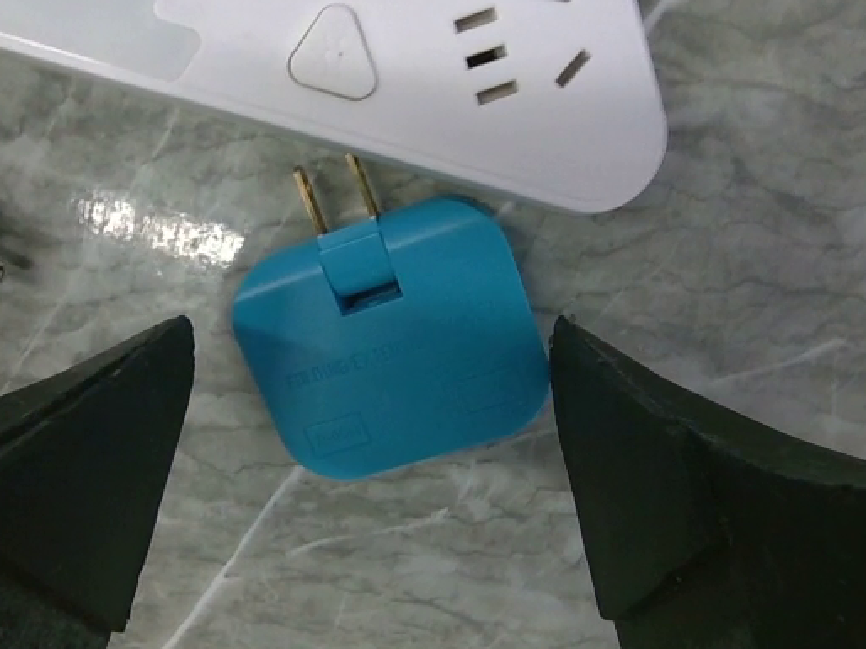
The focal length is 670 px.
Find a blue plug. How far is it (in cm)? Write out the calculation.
Pixel: (388, 336)
Endpoints: (245, 355), (517, 264)
Apparent size = sqrt((517 - 245)^2 + (355 - 264)^2) = 287 px
True size: about 6.2 cm
Distance from the camera = focal length * true size / apparent size = 670 * 6.2 / 287 = 14.5 cm
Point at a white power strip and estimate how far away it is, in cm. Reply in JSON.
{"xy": [418, 10], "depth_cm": 11.0}
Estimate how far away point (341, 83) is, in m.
0.111
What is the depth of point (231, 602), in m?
0.189
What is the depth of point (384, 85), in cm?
11.2
